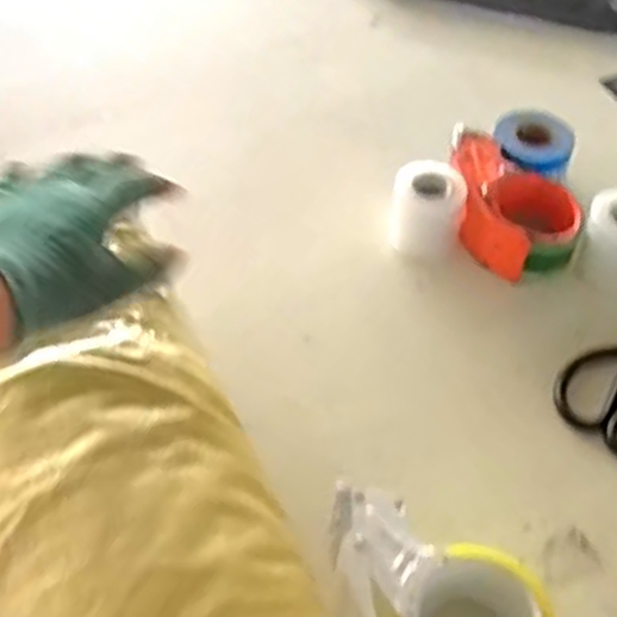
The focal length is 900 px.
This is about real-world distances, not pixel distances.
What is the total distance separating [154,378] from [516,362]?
0.344 metres

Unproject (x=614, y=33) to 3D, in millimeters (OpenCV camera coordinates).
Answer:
(373, -336, 1087)

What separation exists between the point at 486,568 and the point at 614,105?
63.1 centimetres

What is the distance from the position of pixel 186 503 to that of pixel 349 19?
2.513ft

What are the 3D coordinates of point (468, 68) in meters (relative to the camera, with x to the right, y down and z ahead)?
(0.185, -0.277, 1.038)

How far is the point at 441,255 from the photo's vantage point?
0.817 metres

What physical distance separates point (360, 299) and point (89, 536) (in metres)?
0.394

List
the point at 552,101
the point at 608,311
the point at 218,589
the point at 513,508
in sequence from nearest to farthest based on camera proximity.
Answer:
the point at 218,589, the point at 513,508, the point at 608,311, the point at 552,101

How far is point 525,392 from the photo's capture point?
73.2cm

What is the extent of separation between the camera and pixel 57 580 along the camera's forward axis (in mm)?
452

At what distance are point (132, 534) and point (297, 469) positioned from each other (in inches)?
8.58

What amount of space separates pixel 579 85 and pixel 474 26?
0.160m

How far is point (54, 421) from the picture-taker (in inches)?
20.00

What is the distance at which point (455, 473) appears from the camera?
2.219ft

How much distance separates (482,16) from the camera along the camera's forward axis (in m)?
1.119

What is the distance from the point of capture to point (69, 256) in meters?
0.453

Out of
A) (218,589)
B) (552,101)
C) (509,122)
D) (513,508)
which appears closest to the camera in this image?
(218,589)

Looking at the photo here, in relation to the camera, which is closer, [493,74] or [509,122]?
[509,122]

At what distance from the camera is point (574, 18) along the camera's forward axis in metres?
1.099

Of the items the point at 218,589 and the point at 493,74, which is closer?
the point at 218,589

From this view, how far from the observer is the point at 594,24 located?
109.3 centimetres

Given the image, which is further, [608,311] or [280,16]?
[280,16]

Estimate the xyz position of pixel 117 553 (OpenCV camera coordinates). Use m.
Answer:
(-0.094, 0.121, 0.453)
